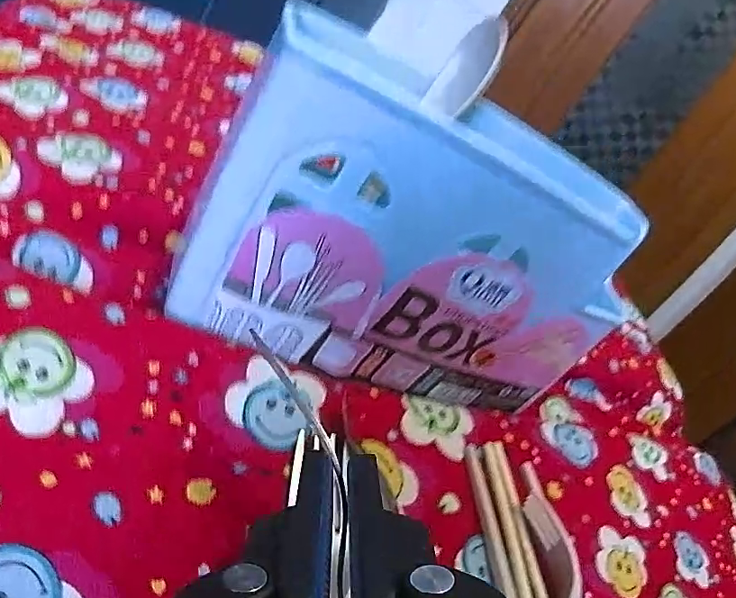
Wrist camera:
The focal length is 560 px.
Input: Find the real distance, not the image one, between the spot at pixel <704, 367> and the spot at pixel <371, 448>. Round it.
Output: about 138 centimeters
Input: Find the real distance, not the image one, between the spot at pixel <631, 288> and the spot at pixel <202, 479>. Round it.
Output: about 159 centimeters
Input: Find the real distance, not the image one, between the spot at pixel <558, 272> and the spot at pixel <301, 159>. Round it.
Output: about 11 centimeters
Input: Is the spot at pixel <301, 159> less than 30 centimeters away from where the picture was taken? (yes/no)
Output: yes
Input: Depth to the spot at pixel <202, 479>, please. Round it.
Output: about 16 centimeters
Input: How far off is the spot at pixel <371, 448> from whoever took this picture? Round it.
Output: about 20 centimeters
